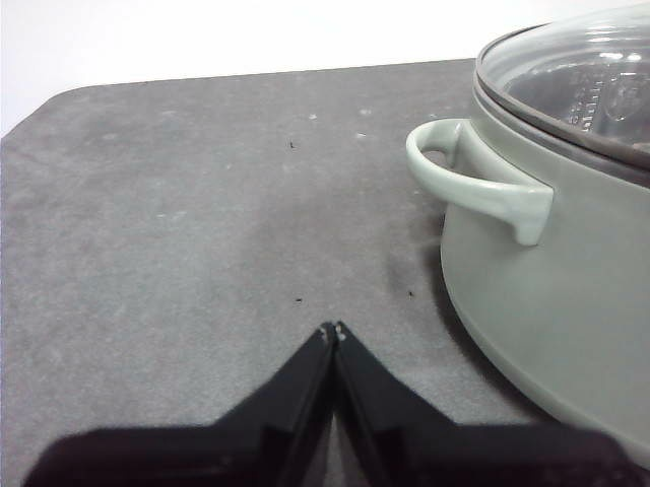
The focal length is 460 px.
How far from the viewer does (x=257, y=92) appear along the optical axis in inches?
25.76

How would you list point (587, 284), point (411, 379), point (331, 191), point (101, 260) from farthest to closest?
point (331, 191) > point (101, 260) > point (411, 379) > point (587, 284)

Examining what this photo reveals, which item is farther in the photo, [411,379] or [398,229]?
[398,229]

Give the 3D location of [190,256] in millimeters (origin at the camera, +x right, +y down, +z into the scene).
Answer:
(-106, 9, 345)

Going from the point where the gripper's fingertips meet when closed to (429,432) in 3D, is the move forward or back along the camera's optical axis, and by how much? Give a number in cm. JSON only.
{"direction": "back", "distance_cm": 7.7}

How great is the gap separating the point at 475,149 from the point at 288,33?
0.597m

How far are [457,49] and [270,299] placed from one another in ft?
2.075

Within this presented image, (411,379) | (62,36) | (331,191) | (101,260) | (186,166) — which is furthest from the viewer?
(62,36)

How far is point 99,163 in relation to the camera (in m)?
0.484

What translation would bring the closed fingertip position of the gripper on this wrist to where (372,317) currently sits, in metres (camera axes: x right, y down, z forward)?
(0.025, 0.019, 0.155)

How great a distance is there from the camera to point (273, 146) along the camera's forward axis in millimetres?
501

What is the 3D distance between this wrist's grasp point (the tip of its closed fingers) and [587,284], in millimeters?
102

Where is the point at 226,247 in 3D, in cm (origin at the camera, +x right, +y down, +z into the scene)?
(-8.1, 0.2, 35.4)

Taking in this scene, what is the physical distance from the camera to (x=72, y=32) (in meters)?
0.665

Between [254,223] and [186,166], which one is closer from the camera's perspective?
[254,223]

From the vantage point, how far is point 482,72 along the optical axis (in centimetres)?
21.8

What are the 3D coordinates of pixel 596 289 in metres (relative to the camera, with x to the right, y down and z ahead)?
(0.096, 0.017, 0.169)

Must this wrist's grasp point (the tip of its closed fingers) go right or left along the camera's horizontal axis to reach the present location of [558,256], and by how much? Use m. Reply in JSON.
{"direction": "right", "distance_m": 0.086}

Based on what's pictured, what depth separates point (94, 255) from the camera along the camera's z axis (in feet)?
1.153

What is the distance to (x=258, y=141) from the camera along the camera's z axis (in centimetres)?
51.6

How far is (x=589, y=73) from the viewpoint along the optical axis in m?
0.287

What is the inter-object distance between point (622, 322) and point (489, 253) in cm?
6.1

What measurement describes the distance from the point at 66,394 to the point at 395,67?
0.635 metres

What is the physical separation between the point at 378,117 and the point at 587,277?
0.423 metres

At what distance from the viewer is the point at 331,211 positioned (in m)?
0.389

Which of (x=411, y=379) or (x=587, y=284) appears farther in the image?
(x=411, y=379)

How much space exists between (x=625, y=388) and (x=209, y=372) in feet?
0.648
